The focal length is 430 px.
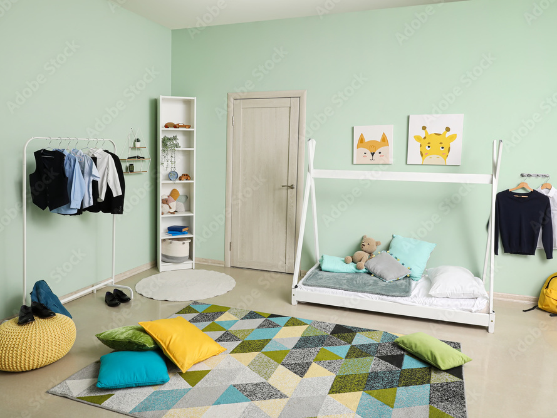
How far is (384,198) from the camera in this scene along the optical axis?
14.1ft

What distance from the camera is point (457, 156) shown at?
4.01 meters

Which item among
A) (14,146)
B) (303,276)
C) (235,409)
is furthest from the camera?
(303,276)

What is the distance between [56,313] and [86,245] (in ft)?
3.56

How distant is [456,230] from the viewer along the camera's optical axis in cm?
411

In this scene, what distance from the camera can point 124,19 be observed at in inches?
169

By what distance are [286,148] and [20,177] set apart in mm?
2512

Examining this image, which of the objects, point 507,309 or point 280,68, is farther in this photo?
point 280,68

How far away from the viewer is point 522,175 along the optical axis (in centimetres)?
386

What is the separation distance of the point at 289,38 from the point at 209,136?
4.63ft

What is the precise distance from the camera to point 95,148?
3.81 metres

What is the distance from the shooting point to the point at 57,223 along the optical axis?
367cm

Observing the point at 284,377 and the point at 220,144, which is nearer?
the point at 284,377

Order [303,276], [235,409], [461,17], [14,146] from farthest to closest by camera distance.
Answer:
[303,276] → [461,17] → [14,146] → [235,409]

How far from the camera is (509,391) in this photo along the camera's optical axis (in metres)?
2.47

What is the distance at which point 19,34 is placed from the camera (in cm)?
320

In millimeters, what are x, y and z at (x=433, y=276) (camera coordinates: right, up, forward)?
(1391, -605, 3773)

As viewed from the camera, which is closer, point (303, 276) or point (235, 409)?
point (235, 409)

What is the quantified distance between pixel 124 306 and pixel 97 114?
5.91 feet

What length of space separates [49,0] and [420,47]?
326cm

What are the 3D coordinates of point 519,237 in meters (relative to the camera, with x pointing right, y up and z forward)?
(2.23, -0.26, 3.88)

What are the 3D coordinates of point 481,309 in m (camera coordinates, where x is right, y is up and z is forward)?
(1.62, -0.80, 3.36)

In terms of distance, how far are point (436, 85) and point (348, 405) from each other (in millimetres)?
3080
